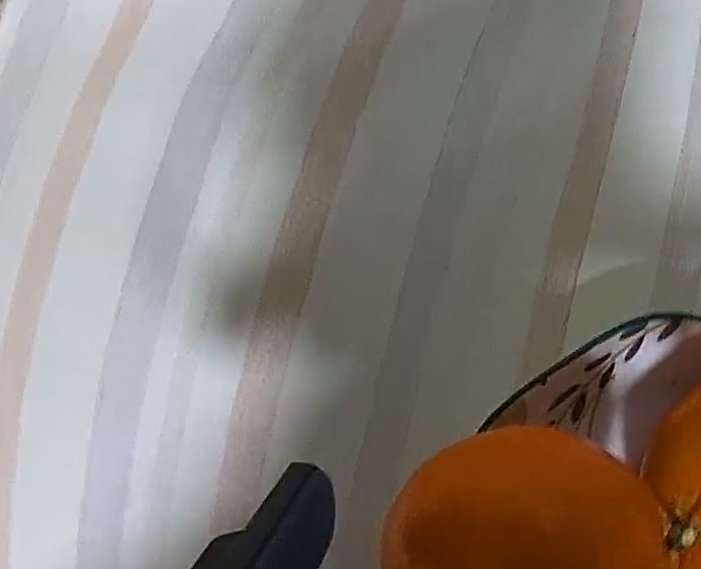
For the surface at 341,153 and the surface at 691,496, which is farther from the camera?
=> the surface at 341,153
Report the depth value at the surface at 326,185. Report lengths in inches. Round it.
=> 8 in
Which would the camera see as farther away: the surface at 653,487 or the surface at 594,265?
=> the surface at 594,265
